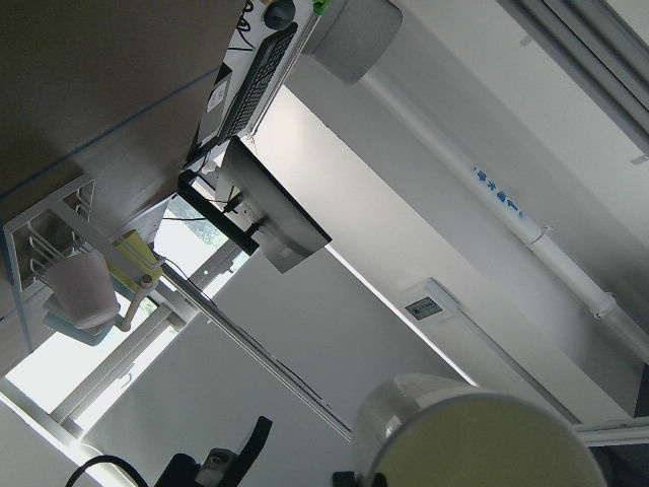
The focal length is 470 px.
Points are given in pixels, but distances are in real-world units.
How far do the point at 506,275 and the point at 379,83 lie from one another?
1.23 metres

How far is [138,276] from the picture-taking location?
24.99 inches

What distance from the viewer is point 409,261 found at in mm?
2714

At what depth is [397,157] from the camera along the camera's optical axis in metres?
2.50

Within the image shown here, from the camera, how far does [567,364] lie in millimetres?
2570

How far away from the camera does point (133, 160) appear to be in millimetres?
772

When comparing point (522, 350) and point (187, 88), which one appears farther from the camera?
point (522, 350)

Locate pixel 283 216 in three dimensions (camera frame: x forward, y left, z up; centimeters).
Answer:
(111.8, 9.9, 7.0)

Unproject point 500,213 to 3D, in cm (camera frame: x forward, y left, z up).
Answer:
(254.1, -94.5, 17.6)

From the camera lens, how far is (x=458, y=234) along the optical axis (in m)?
2.50

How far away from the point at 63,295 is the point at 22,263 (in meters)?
0.17

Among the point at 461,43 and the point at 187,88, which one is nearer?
the point at 187,88

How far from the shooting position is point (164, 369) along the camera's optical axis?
238.4 centimetres

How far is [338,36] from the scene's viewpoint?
208.4 centimetres

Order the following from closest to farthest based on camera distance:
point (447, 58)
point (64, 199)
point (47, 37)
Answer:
point (47, 37) → point (64, 199) → point (447, 58)

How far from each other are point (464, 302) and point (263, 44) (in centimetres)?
197.5

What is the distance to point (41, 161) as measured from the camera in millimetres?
547

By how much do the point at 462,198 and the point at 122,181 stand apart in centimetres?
210.9

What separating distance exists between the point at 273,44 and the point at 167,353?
69.09 inches

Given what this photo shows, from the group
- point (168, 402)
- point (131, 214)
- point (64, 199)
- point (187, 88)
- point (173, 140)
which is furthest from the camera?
point (168, 402)

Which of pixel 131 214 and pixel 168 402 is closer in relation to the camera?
pixel 131 214

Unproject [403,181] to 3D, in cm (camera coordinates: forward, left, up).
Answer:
(246.7, -40.9, 34.1)

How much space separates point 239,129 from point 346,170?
1068 millimetres
